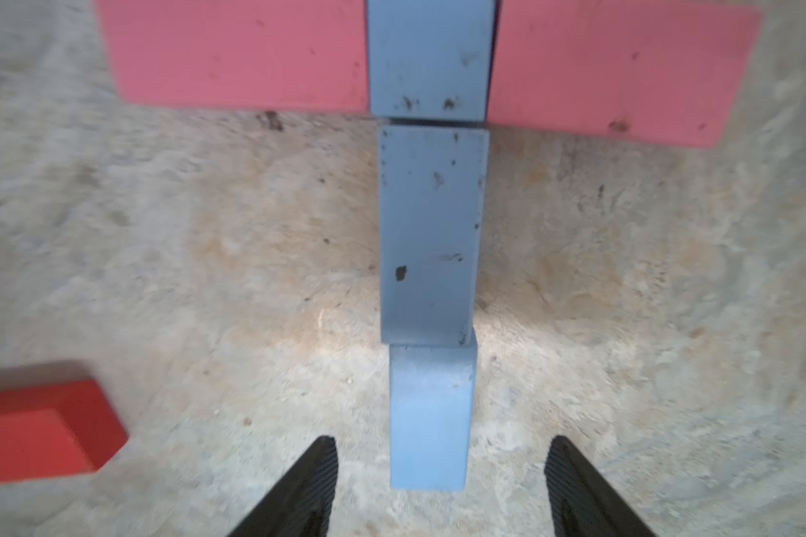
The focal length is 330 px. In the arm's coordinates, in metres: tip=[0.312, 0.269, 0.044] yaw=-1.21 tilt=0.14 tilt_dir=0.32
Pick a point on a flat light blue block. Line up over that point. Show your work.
Flat light blue block: at (429, 419)
Spot straight below the gripper: (440, 405)
Offset right in the picture ≈ -0.003 m
Offset up in the picture ≈ -0.006 m
Picture right, in the arm's axes = (cos(yaw), sin(yaw)) = (cos(-1.21), sin(-1.21)) = (0.353, -0.936)
Picture up, in the arm's axes = (-sin(yaw), cos(yaw)) = (0.936, 0.353)
Move = offset right * picture right + offset up * picture up = -0.003 * (0.353, -0.936) + (-0.006) * (0.936, 0.353) = (-0.007, 0.001) m
Target = tip + move = (0.312, 0.269) + (-0.007, 0.001) = (0.305, 0.270) m
Distance to move = sqrt((-0.007)^2 + 0.001^2) = 0.007 m
Lined up before the move (within 0.02 m)? 0.007 < 0.02, so yes
